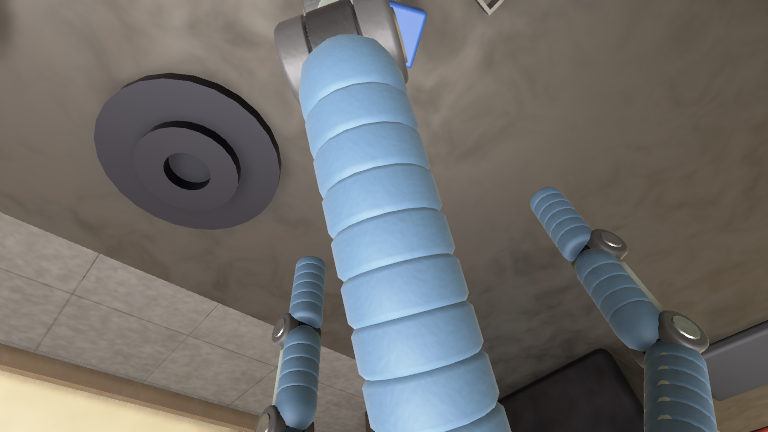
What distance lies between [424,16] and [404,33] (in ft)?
0.07

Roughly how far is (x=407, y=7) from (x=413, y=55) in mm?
40

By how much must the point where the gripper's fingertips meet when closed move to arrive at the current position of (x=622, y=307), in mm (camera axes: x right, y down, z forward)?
(72, 49, -45)

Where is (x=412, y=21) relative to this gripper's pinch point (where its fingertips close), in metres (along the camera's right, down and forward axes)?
(0.015, -0.151, 0.157)

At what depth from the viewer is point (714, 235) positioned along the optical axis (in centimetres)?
56.2

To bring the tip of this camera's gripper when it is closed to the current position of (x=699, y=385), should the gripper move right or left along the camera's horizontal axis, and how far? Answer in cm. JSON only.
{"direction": "right", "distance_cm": 7.8}

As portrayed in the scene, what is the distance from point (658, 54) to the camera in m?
0.39

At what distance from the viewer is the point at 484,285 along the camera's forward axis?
588 millimetres

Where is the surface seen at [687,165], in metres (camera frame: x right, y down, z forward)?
(0.381, -0.063, 0.477)

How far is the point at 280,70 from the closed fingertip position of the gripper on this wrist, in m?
0.25

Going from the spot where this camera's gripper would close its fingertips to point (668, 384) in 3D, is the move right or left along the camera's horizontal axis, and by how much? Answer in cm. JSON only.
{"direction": "right", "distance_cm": 7.0}

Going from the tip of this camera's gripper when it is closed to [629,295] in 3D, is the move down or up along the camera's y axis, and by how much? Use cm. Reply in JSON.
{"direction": "down", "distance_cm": 4.6}

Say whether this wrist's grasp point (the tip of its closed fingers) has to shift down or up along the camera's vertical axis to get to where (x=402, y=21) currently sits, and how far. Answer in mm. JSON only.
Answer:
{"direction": "up", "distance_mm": 151}

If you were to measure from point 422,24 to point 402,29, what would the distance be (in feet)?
0.06

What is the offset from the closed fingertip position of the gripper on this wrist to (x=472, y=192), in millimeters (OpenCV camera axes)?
(101, -11, 300)

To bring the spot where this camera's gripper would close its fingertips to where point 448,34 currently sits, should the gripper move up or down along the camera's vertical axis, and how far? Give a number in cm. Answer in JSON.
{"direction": "up", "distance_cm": 15.3}

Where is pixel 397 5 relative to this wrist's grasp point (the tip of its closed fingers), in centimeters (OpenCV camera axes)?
(0.2, -16.1, 14.9)

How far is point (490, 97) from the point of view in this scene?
0.40 meters

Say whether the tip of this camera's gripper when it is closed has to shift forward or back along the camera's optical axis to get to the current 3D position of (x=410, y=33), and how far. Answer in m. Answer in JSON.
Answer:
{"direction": "forward", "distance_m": 0.163}

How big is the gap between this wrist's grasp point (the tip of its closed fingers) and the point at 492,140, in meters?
0.29
